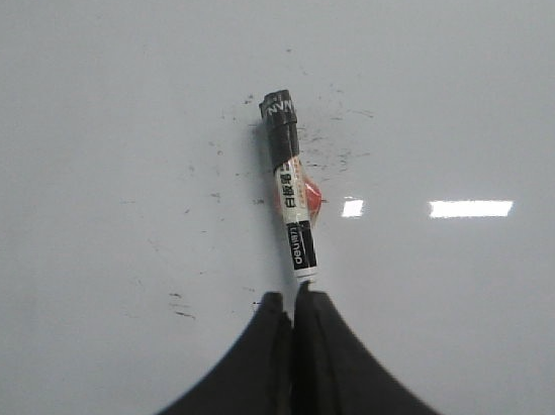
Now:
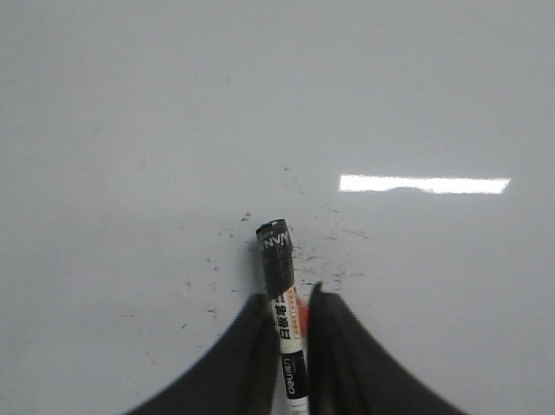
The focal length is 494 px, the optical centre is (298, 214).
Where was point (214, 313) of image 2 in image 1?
[218, 197]
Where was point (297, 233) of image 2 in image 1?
[301, 114]
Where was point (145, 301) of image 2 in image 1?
[147, 187]
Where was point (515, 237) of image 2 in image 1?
[524, 112]
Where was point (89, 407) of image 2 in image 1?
[89, 297]
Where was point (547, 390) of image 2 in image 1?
out of view
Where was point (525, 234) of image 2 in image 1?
[534, 109]
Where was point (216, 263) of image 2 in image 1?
[220, 146]
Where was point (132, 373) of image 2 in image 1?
[134, 260]
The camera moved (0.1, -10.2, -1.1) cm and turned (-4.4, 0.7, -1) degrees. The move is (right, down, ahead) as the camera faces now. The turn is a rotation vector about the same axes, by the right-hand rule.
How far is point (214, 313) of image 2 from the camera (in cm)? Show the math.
In image 1: (218, 197)
Lens distortion: small
With the camera's turn undone = (218, 197) rotated by (4.4, -0.7, 1) degrees = (212, 157)
Parallax in y = 157 - 313 = -156 px
Pixels from centre = 157 - 214 = -57 px
Depth = (focal length * move down - pixels from centre * move ahead) / parallax = (494 * (-10.2) - (-57) * (-1.1)) / (-156) = (-5038.8 - 62.7) / (-156) = -5101.5 / (-156) = 32.7 cm
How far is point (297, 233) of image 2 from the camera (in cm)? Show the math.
In image 1: (301, 114)
Lens distortion: small
With the camera's turn undone = (301, 114) rotated by (4.4, -0.7, 1) degrees = (297, 74)
Parallax in y = 74 - 233 = -159 px
Pixels from centre = 74 - 214 = -140 px
Depth = (focal length * move down - pixels from centre * move ahead) / parallax = (494 * (-10.2) - (-140) * (-1.1)) / (-159) = (-5038.8 - 154) / (-159) = -5192.8 / (-159) = 32.7 cm
